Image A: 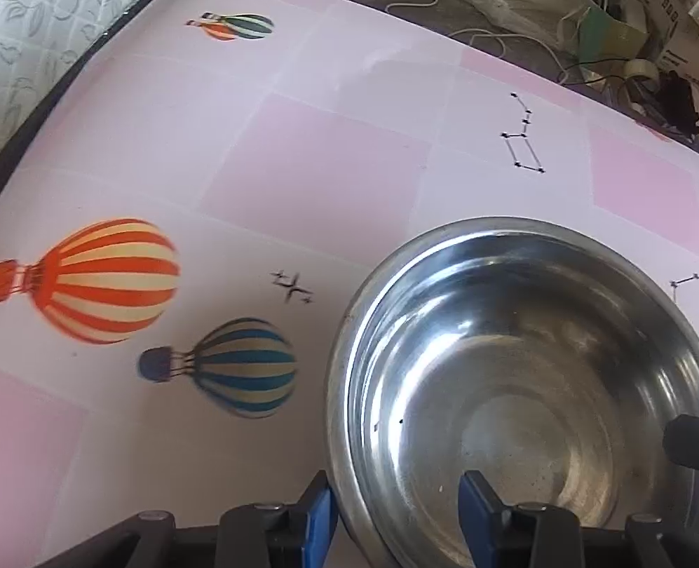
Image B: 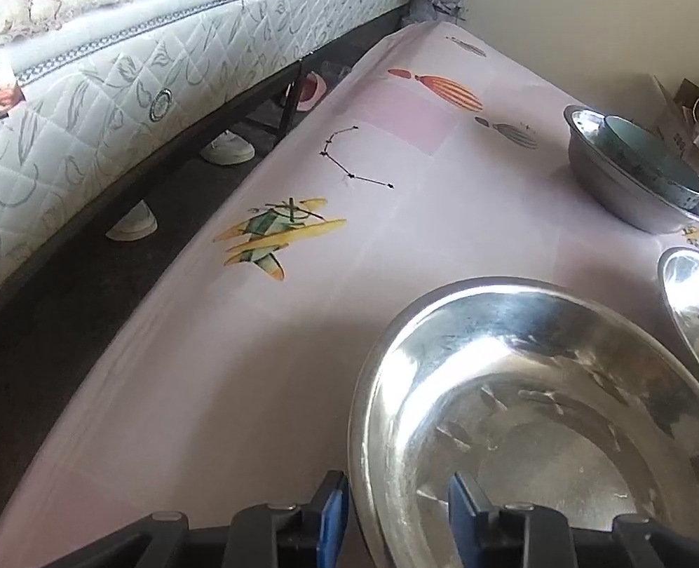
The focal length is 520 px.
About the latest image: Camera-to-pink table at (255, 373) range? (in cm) About 19.9 centimeters
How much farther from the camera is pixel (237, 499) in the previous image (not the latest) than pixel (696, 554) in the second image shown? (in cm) 10.8 centimeters
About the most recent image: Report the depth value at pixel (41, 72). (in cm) About 37.9 centimeters
